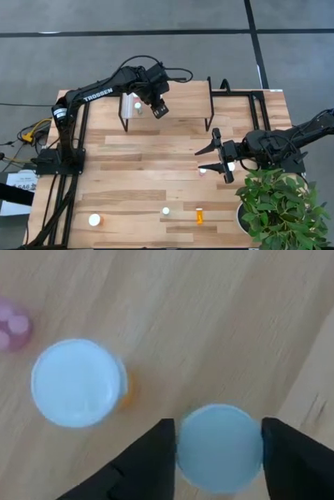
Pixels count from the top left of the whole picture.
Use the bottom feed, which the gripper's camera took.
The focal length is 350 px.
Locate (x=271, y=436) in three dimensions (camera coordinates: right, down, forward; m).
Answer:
(0.028, 0.017, 0.093)

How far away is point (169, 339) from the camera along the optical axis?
0.162 m

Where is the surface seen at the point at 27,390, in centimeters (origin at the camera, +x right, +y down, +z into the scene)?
(-6.3, 0.7, 16.1)

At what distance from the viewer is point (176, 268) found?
163 millimetres

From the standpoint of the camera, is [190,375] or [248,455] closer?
[248,455]

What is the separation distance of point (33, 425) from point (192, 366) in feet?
0.253

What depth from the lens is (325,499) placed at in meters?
0.065

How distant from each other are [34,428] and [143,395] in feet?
0.168

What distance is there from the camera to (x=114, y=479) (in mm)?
68

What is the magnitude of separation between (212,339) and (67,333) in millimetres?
67

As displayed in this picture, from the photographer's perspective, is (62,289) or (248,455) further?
(62,289)

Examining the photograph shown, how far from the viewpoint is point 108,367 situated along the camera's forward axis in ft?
0.331

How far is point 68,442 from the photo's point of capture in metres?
0.160

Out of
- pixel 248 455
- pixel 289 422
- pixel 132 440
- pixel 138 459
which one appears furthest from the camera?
pixel 289 422

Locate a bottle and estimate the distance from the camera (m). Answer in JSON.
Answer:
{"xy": [217, 445], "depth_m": 0.099}

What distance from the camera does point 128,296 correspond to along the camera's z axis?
163 millimetres

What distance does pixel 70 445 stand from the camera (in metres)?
0.160

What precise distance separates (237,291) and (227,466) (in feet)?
0.304
